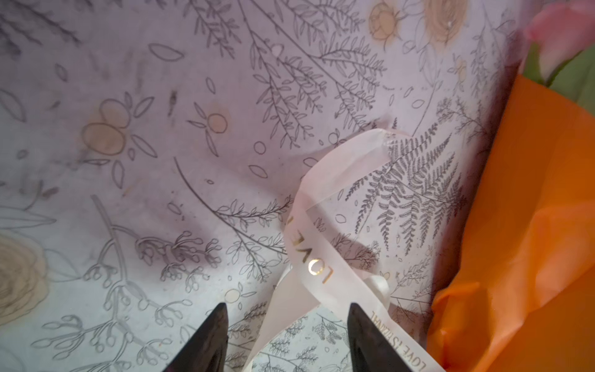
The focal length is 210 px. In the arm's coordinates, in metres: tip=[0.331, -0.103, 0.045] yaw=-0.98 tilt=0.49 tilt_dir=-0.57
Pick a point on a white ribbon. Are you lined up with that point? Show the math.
White ribbon: pixel (321, 279)
Spot straight below the gripper: (260, 269)
Offset right in the picture ~ 0.026 m
Offset up in the picture ~ 0.002 m
Picture right, in the arm's axes = (cos(yaw), sin(yaw)) = (cos(-0.98), sin(-0.98)) = (0.557, -0.830)
Picture up, in the arm's axes = (-sin(yaw), cos(yaw)) = (0.830, 0.557)
Move = offset right * picture right + offset up * picture up = 0.026 * (0.557, -0.830) + 0.002 * (0.830, 0.557) = (0.016, -0.020) m
Goal = tip + move = (0.331, -0.103) + (0.016, -0.020) = (0.347, -0.123) m
Distance to move = sqrt(0.016**2 + (-0.020)**2) = 0.026 m
Lined up (within 0.02 m)? 0.026 >= 0.02, so no
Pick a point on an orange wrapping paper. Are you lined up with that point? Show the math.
Orange wrapping paper: pixel (513, 309)
Spot straight below the gripper: (260, 269)
Offset right in the picture ~ 0.174 m
Offset up in the picture ~ -0.043 m
Picture right, in the arm's axes = (cos(yaw), sin(yaw)) = (cos(-0.98), sin(-0.98)) = (0.557, -0.830)
Picture up, in the arm's axes = (-sin(yaw), cos(yaw)) = (0.830, 0.557)
Move = offset right * picture right + offset up * picture up = 0.174 * (0.557, -0.830) + (-0.043) * (0.830, 0.557) = (0.061, -0.168) m
Goal = tip + move = (0.331, -0.103) + (0.061, -0.168) = (0.392, -0.271) m
Distance to move = sqrt(0.061**2 + (-0.168)**2) = 0.179 m
Lined up (within 0.02 m)? 0.179 >= 0.02, so no
